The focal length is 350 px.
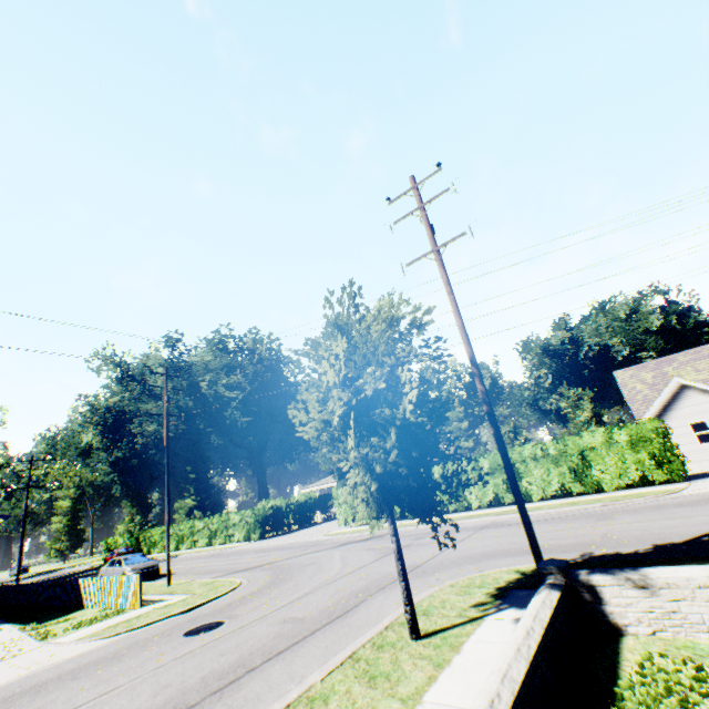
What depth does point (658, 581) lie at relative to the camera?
529cm

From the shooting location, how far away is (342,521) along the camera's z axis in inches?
1098

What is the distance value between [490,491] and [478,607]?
1590 cm

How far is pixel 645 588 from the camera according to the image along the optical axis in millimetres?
5379

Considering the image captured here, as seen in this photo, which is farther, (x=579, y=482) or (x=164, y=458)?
(x=164, y=458)

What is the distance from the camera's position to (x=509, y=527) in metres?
15.2

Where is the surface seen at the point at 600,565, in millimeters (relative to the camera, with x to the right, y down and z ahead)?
(5720, 4897, 8227)

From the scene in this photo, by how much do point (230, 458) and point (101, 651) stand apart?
225ft

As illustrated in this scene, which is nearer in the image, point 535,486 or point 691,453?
point 535,486

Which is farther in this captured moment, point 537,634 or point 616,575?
point 616,575

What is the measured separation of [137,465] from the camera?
65.4 metres

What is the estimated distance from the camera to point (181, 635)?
9.90 m

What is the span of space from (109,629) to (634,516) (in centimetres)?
1839

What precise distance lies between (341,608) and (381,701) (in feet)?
16.3

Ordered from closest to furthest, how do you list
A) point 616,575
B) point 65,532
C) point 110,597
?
point 616,575
point 110,597
point 65,532

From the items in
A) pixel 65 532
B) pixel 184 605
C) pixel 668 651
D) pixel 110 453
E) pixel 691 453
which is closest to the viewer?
pixel 668 651

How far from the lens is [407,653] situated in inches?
238

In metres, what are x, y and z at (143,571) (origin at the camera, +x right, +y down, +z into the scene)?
(-13.04, 13.38, 21.91)

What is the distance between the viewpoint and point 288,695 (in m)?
5.75

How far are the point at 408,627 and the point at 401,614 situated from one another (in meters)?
1.37

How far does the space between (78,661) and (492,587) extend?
11022mm

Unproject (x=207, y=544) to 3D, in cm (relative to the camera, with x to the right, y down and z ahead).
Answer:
(-1620, 2097, 3912)

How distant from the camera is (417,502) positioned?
7.36 meters
